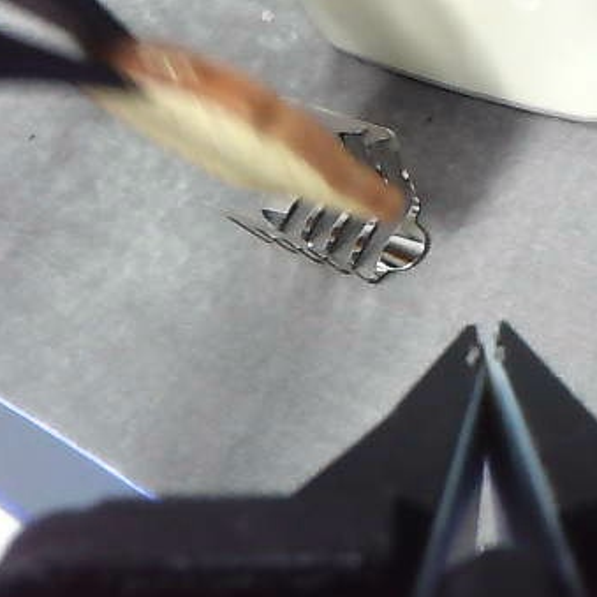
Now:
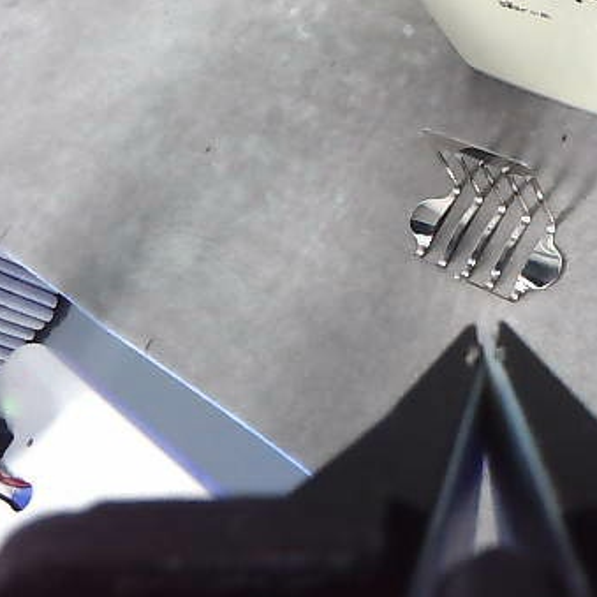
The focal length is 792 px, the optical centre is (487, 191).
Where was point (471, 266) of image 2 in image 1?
[327, 250]
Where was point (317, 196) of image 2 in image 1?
[157, 183]
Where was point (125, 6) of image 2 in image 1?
out of view
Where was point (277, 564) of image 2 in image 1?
on the gripper
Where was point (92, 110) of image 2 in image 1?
out of view
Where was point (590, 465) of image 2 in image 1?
on the gripper
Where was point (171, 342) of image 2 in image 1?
out of view
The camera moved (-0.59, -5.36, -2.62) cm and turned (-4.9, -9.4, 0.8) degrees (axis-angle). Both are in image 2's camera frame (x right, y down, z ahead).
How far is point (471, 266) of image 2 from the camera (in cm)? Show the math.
In image 1: (327, 250)
Lens distortion: small
Corrected for the turn = (327, 250) rotated by (4.9, 9.4, -0.8) degrees = (460, 183)
Parallax in y = 183 − 266 = -83 px
Pixels from centre = 183 − 191 = -8 px
Depth = (focal length × move down − pixels from centre × move ahead) / parallax = (792 × (-5.36) − (-8) × (-2.62)) / (-83) = (-4245.12 − 20.96) / (-83) = -4266.08 / (-83) = 51.4 cm
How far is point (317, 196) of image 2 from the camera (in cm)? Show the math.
In image 1: (157, 183)
Lens distortion: small
Corrected for the turn = (157, 183) rotated by (4.9, 9.4, -0.8) degrees = (299, 121)
Parallax in y = 121 − 196 = -75 px
Pixels from centre = 121 − 191 = -70 px
Depth = (focal length × move down − pixels from centre × move ahead) / parallax = (792 × (-5.36) − (-70) × (-2.62)) / (-75) = (-4245.12 − 183.4) / (-75) = -4428.52 / (-75) = 59.0 cm
